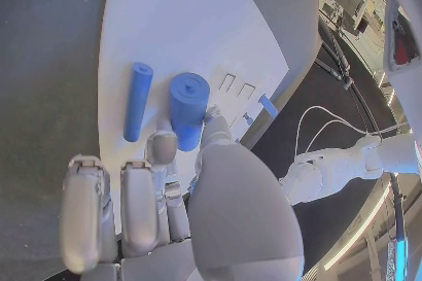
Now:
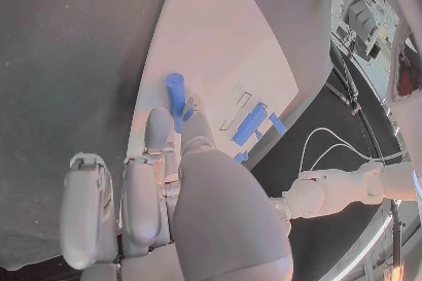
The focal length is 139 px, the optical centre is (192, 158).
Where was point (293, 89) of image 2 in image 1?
[283, 68]
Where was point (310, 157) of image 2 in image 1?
[305, 138]
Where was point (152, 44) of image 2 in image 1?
[103, 34]
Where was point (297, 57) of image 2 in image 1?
[285, 32]
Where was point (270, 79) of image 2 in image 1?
[256, 58]
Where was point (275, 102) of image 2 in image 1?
[264, 83]
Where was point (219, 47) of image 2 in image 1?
[189, 24]
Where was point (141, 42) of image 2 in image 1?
[91, 34]
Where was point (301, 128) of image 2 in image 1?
[293, 108]
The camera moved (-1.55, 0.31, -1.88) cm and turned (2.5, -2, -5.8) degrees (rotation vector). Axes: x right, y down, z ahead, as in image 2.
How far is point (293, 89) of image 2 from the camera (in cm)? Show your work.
Match in image 1: (283, 68)
Lens distortion: too large to triangulate
Depth ≈ 27.3 cm
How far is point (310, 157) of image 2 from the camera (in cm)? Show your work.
Match in image 1: (305, 138)
Lens distortion: too large to triangulate
Depth ≈ 59.5 cm
